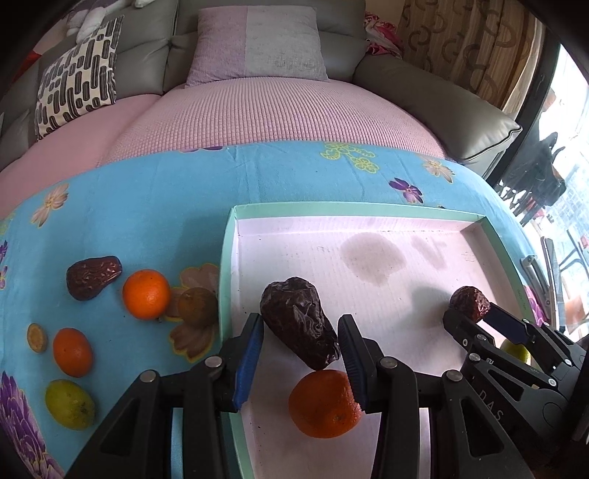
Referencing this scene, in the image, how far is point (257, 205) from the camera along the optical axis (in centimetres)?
15.3

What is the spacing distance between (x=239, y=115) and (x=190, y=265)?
11.24 inches

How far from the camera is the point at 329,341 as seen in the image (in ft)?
0.357

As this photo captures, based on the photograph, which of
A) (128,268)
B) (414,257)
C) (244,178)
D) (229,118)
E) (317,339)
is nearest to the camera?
(317,339)

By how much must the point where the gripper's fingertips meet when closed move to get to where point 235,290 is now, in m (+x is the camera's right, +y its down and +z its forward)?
(-0.040, -0.015, 0.010)

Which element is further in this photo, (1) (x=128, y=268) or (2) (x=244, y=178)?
(2) (x=244, y=178)

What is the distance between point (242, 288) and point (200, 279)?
0.034m

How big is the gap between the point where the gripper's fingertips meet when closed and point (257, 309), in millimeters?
30

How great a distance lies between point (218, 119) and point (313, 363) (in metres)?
0.364

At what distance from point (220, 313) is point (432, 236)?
0.214 metres

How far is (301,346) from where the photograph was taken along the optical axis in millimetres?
105

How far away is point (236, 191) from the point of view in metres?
0.206

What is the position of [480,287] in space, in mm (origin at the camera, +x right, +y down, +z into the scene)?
(194, 29, 183)

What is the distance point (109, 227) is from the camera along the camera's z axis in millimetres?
163

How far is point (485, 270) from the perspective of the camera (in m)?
0.197

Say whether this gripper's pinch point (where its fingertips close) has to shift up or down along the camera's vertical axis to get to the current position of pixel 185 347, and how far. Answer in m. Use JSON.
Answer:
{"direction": "down", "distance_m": 0.022}

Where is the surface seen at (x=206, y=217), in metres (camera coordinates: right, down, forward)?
(-0.080, -0.037, 0.185)

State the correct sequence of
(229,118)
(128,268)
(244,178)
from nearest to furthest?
(128,268) → (244,178) → (229,118)

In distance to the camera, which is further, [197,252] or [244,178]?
[244,178]

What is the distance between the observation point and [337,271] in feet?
0.554

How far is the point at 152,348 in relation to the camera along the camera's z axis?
12.1 cm

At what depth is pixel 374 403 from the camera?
2.43 inches

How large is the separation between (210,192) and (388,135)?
34.5 centimetres

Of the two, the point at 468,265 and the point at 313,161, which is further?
the point at 313,161

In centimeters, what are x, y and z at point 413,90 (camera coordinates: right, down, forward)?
(34.1, -50.0, 46.3)

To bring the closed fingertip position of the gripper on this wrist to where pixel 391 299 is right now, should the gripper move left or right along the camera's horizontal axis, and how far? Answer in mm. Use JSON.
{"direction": "right", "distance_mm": 72}

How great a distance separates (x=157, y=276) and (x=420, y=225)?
0.766ft
